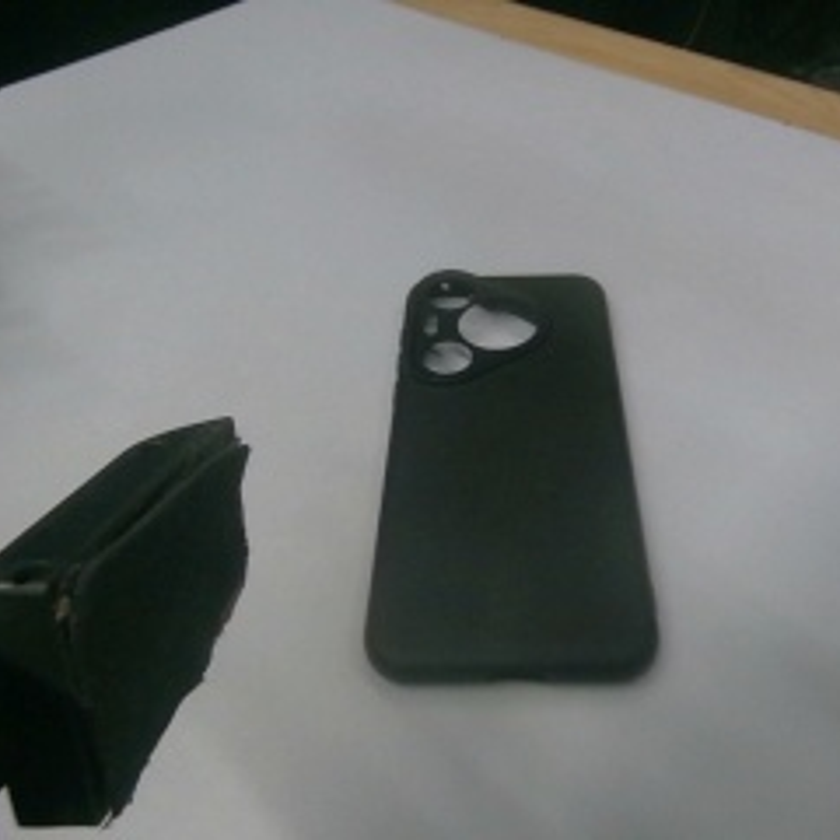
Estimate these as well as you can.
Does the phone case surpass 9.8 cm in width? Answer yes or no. No
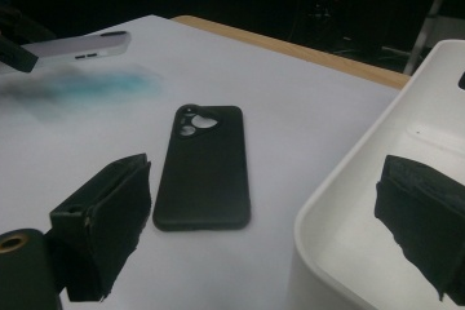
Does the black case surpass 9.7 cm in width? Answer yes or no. No
